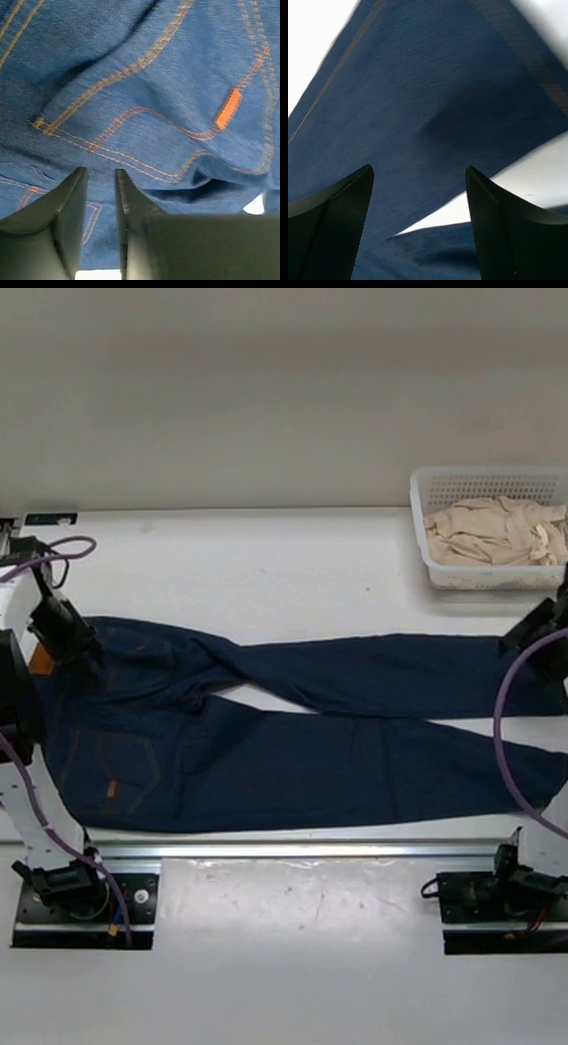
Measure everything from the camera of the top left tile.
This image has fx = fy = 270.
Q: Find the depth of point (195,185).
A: approximately 247 mm
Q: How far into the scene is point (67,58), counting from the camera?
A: approximately 129 mm
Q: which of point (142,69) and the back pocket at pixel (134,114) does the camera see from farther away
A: the back pocket at pixel (134,114)
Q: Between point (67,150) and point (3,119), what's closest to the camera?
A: point (3,119)
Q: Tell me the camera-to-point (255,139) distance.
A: approximately 195 mm
